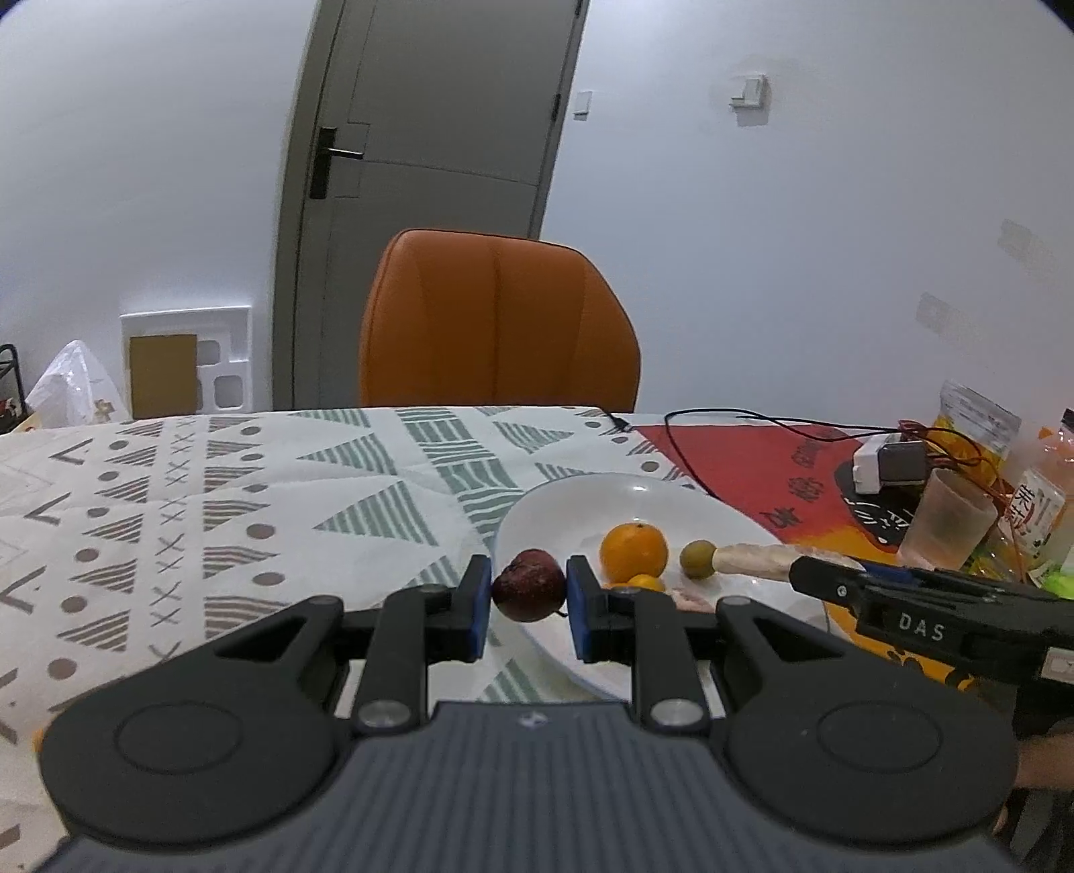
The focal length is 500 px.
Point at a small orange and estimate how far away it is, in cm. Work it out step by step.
Location: (636, 546)
Opposite edges: (600, 558), (667, 544)
Size in pixels = √((667 - 600)² + (558 - 544)²) = 68 px
Real size ≈ 4.2 cm
Depth = focal length × real size / size in pixels = 500 × 4.2 / 68 = 30.9 cm
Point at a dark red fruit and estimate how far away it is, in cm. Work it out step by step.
Location: (531, 586)
Opposite edges: (505, 614), (556, 562)
Size in pixels = √((556 - 505)² + (614 - 562)²) = 73 px
Real size ≈ 2.0 cm
Depth = focal length × real size / size in pixels = 500 × 2.0 / 73 = 13.7 cm
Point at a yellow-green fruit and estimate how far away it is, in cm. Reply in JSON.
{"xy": [695, 559], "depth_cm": 30.3}
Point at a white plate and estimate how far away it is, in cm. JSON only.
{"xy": [564, 516], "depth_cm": 32.5}
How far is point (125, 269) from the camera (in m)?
1.084
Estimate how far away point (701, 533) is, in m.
0.341
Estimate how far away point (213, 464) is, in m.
0.325
